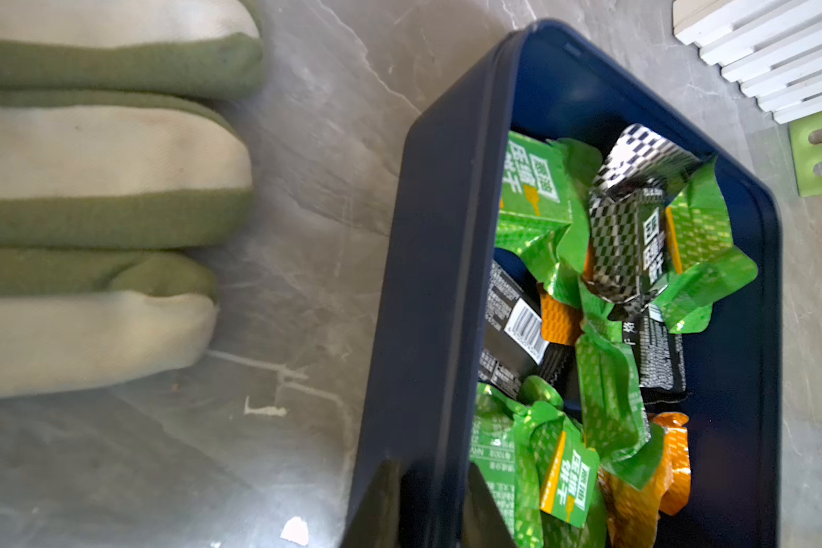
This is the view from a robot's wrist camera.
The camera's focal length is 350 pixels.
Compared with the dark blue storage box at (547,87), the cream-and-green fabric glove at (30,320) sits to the left in the photo.
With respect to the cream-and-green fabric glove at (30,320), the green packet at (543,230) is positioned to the right in the frame.
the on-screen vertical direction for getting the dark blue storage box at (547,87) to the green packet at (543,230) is down
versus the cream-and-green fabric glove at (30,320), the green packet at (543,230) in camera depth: farther
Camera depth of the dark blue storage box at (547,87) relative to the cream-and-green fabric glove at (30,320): farther.
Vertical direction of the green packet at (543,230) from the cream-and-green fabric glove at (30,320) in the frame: up
